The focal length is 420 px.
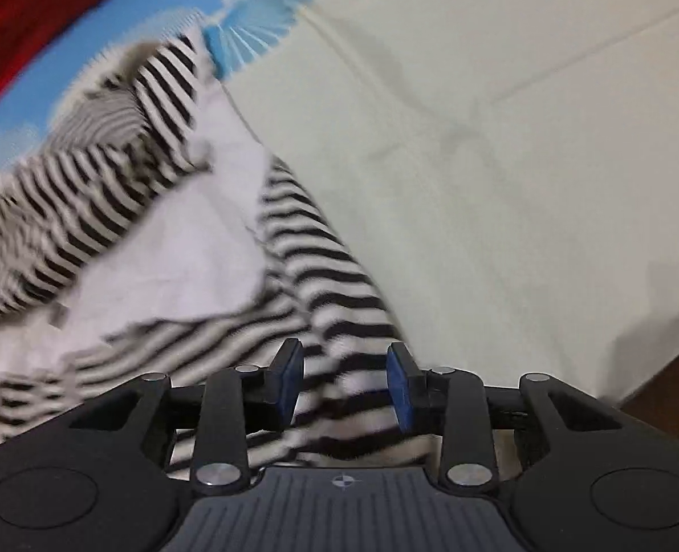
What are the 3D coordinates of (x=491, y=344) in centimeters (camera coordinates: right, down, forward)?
(6.9, 3.2, 18.4)

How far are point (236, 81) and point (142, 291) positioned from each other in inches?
7.75

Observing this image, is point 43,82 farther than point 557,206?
Yes

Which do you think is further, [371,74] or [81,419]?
[371,74]

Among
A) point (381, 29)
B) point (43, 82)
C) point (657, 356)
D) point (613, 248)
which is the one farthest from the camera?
point (43, 82)

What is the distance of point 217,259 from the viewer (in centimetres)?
23.7

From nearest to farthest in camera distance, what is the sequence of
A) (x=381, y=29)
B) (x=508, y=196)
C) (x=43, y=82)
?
(x=508, y=196) < (x=381, y=29) < (x=43, y=82)

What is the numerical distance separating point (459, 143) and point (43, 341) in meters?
0.326

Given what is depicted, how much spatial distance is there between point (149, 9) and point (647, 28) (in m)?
0.654

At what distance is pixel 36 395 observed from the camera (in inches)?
9.61

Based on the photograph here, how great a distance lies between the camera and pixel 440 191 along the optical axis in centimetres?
22.2

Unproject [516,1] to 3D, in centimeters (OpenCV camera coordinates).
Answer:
(14.5, -22.1, 27.4)

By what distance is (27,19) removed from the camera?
0.585 meters

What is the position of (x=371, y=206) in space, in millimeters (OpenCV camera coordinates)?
(18, -38, 231)

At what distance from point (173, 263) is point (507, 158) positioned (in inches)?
8.10

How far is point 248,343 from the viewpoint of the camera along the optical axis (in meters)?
0.206

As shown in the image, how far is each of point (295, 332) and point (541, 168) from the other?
15.6 cm

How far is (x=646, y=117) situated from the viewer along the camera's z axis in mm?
199

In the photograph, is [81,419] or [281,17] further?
[281,17]

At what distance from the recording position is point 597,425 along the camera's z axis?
0.069m

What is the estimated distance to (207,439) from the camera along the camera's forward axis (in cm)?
6.8

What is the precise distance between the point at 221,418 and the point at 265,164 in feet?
0.697

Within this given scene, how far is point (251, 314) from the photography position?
0.696 feet
